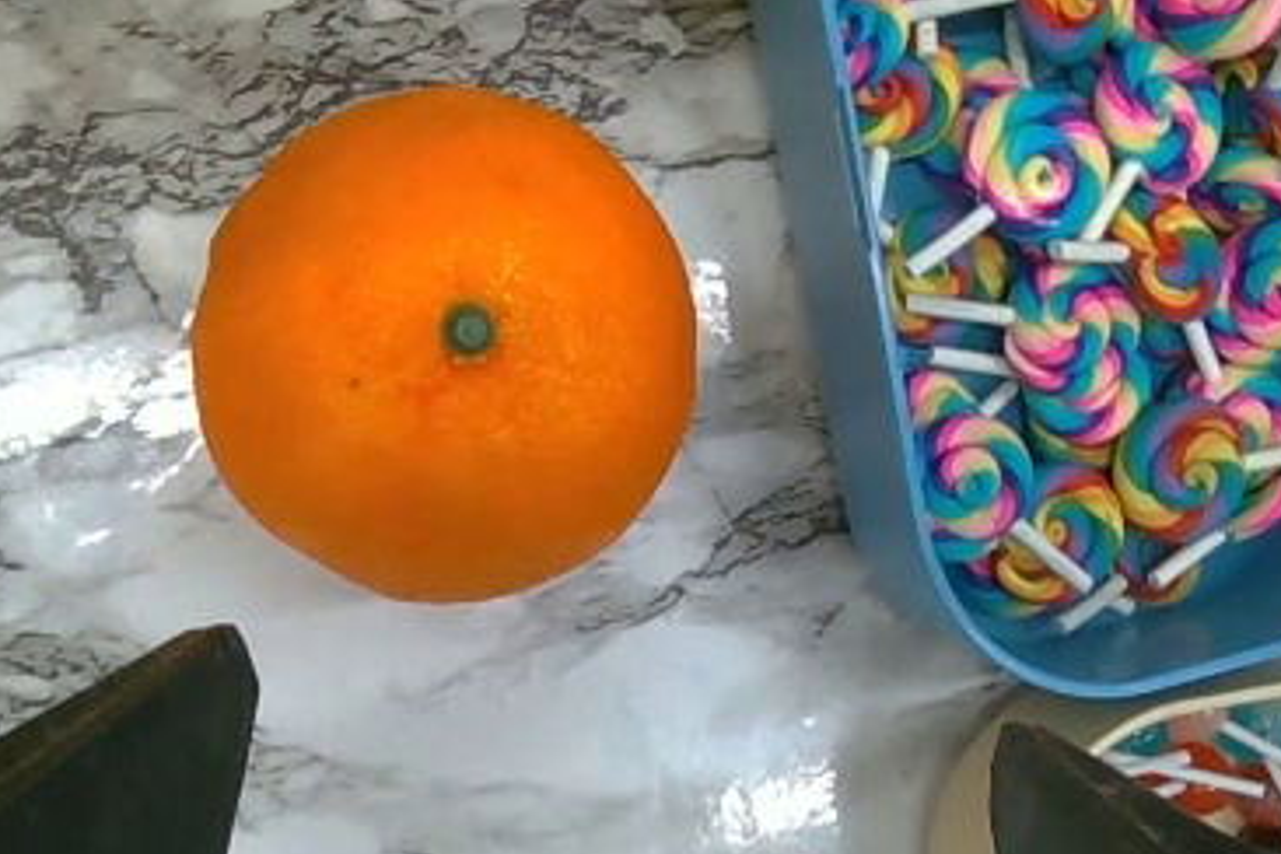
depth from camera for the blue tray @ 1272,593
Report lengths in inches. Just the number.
10.1
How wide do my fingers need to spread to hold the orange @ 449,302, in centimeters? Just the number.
7.1
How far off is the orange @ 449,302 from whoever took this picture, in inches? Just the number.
7.0
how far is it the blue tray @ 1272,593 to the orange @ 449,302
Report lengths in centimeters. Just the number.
16.7
